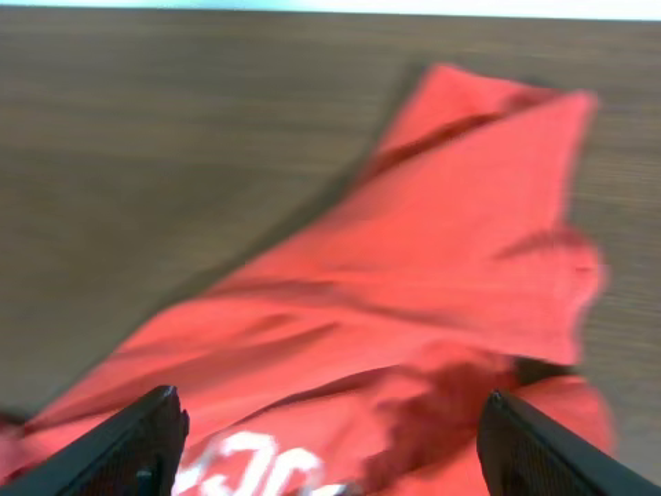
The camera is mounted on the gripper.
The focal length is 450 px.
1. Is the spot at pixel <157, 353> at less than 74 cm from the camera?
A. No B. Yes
B
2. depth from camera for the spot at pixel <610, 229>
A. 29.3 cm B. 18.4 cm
A
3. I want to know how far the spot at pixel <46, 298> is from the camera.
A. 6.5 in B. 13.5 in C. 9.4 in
B
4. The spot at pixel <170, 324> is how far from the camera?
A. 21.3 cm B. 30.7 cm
B
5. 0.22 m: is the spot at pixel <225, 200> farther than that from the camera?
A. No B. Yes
B
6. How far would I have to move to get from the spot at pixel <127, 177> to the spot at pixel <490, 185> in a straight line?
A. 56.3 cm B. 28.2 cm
B
